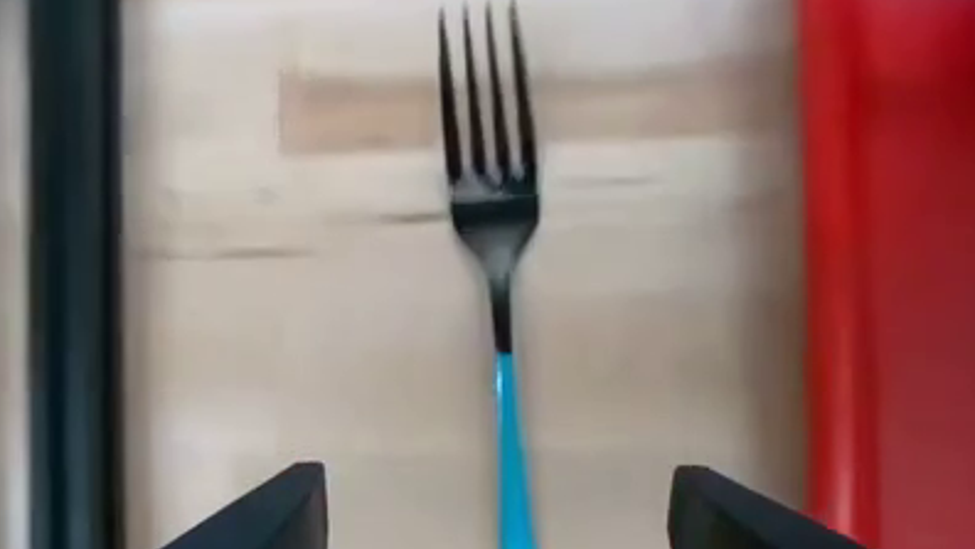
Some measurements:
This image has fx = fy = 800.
Query: Tell me if the tool tip is pointed at the blue-handled fork at (501, 363) with no more than 0.5 inches of miss.
Result: no
Query: Would the gripper still be short of the blue-handled fork at (501, 363) after advancing 8 inches in the direction it points?
Result: no
